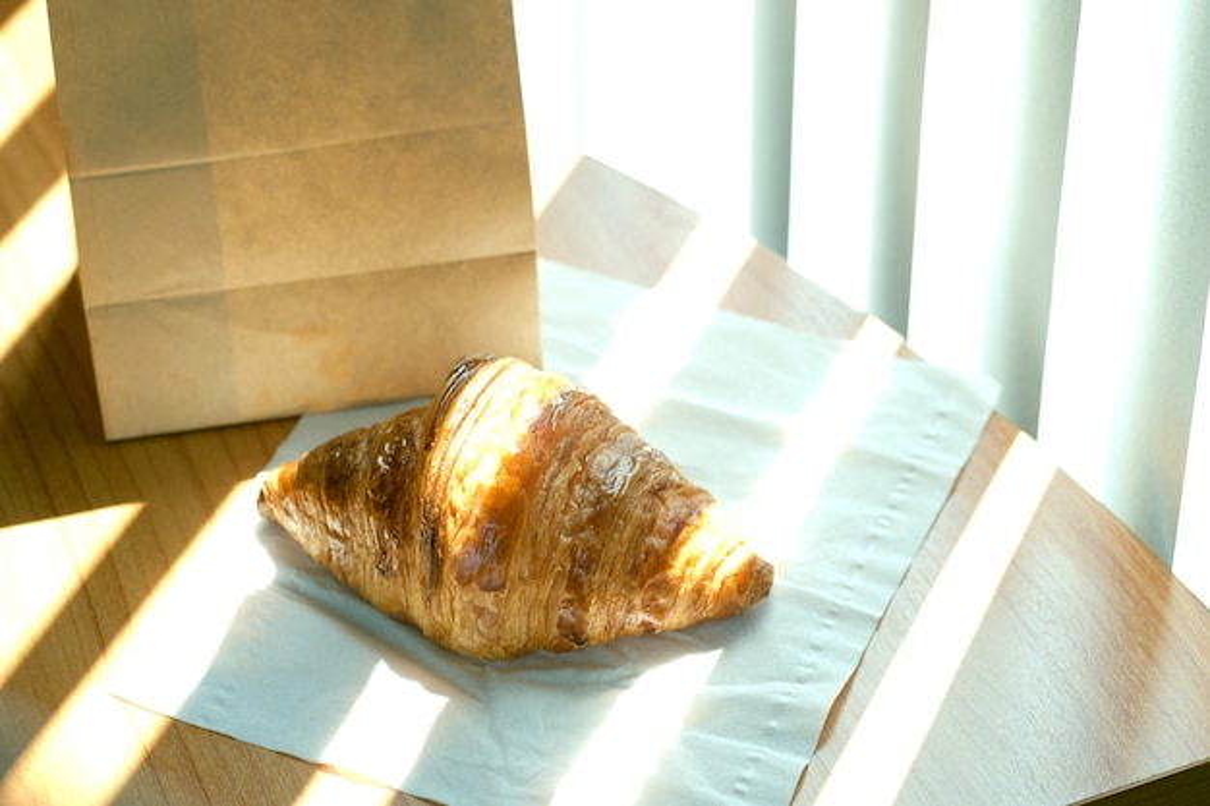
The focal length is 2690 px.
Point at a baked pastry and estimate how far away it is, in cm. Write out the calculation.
Position in the image: (517, 518)
Opposite edges: (265, 476), (772, 569)
Apparent size = √((772 - 265)² + (569 - 476)²) = 515 px
True size ≈ 15.5 cm
Depth = focal length × true size / apparent size = 2690 × 15.5 / 515 = 81.0 cm
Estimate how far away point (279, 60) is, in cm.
85.8
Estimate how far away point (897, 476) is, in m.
0.880
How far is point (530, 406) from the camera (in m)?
0.828
